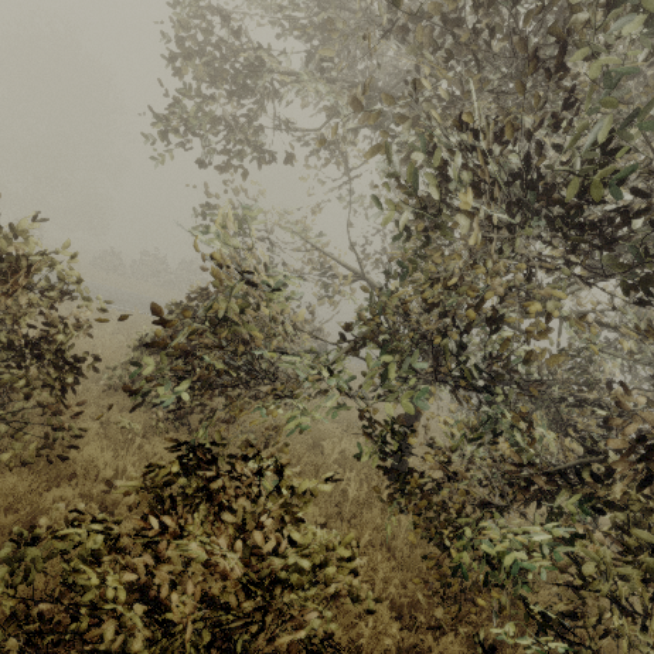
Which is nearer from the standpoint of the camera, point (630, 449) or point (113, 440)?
point (630, 449)

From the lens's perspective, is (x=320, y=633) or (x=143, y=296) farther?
(x=143, y=296)

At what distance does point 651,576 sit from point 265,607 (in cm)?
285

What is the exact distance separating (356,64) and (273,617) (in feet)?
34.1

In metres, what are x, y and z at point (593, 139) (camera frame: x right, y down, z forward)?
(1.67, -1.15, 2.80)

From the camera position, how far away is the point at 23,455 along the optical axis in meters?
5.79

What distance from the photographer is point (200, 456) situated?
8.56 ft

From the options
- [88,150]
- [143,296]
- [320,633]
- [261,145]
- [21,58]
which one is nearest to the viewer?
[320,633]

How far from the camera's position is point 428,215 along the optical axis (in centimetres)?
391

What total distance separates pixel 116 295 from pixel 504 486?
2149 centimetres

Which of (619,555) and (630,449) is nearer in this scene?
(630,449)

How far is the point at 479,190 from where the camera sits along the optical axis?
379 cm

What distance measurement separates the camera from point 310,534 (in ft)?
7.81

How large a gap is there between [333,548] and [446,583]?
104 inches

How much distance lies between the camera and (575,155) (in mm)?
3063

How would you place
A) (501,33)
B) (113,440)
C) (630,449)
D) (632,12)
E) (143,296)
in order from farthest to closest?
1. (143,296)
2. (113,440)
3. (501,33)
4. (630,449)
5. (632,12)

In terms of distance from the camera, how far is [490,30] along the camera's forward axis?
368cm

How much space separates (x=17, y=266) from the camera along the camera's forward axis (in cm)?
457

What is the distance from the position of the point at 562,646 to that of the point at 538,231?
3343 mm
